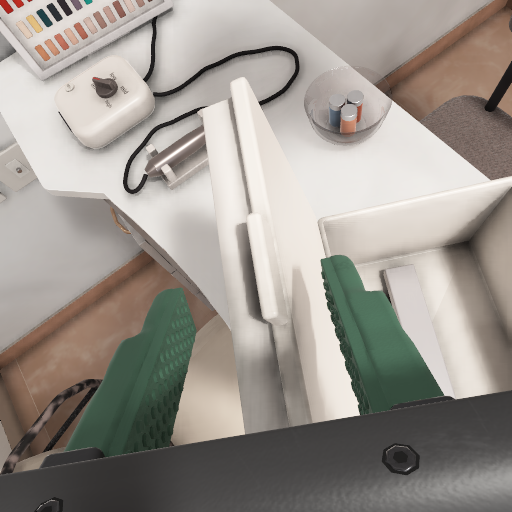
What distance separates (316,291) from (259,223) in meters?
0.088

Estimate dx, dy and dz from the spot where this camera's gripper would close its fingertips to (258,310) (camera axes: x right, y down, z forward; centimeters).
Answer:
(0.1, 0.6, 0.2)

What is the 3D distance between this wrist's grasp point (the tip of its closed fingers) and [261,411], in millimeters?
40

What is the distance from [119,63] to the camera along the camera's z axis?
0.570m

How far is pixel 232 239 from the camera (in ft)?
0.547

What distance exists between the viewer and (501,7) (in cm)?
154.9

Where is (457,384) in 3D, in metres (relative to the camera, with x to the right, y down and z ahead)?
(0.191, 0.122, 0.388)

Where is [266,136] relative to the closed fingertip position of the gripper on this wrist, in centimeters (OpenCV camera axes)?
(0.5, -7.4, 5.1)

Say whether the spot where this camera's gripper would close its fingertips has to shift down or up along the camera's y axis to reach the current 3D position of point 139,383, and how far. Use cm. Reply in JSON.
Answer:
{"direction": "down", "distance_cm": 1.7}

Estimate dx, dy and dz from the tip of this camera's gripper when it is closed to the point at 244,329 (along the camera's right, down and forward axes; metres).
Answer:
(-0.004, 0.013, 0.001)

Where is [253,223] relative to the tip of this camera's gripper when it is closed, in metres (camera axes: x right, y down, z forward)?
(-0.001, -0.026, -0.006)

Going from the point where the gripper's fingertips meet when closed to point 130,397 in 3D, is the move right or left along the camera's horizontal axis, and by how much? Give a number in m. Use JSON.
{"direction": "left", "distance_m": 0.030}

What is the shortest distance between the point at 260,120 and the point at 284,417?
135 mm

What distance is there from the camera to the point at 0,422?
1.209 metres

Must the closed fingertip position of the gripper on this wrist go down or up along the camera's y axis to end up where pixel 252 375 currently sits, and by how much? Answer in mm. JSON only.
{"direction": "down", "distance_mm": 28}

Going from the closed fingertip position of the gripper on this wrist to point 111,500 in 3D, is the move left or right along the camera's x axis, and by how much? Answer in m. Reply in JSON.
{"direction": "left", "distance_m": 0.021}

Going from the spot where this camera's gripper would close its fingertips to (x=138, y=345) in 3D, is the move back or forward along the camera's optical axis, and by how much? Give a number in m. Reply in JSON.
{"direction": "back", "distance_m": 0.034}

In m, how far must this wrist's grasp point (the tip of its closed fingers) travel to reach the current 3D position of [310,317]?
0.040

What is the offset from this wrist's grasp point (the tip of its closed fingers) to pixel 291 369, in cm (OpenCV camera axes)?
(1.2, 2.4, -1.3)

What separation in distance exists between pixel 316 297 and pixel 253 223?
0.084 meters
